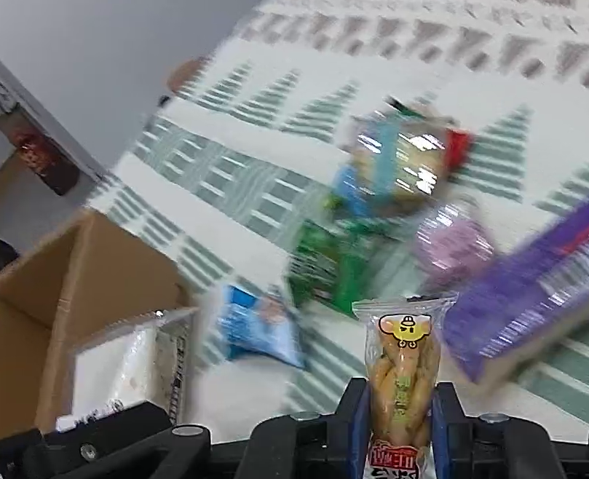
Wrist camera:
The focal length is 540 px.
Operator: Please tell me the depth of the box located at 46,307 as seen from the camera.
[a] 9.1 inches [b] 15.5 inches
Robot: [b]
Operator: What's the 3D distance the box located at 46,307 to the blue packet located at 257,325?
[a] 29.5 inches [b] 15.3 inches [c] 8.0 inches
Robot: [c]
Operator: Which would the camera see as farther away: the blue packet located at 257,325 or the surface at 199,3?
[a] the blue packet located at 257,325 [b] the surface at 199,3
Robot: [b]
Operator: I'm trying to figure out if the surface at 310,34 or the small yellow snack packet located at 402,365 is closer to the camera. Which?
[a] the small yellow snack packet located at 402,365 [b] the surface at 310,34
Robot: [a]
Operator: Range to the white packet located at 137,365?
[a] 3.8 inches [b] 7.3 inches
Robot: [b]
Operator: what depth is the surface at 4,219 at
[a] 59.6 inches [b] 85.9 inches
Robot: [b]
